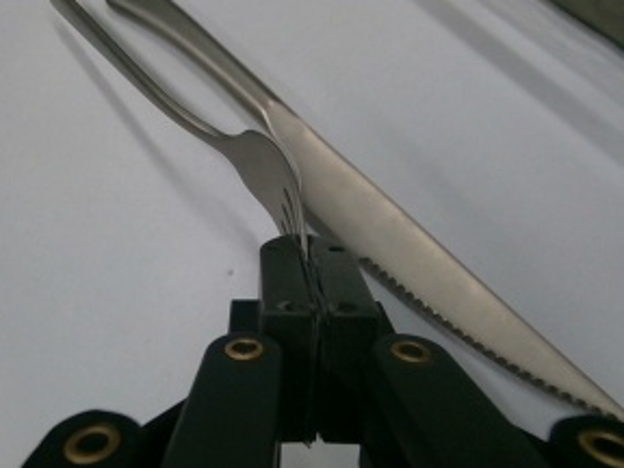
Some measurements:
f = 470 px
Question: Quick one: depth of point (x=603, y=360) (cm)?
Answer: Somewhere near 12.5 centimetres.

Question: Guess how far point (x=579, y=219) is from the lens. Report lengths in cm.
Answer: 14.1 centimetres or so.

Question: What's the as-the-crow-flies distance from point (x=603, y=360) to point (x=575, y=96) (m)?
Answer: The distance is about 0.081 metres.

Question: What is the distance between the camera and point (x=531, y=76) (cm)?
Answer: Looks like 16.2 centimetres.

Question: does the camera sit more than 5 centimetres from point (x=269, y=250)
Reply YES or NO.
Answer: YES

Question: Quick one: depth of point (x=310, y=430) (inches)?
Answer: I'd say 3.2 inches.

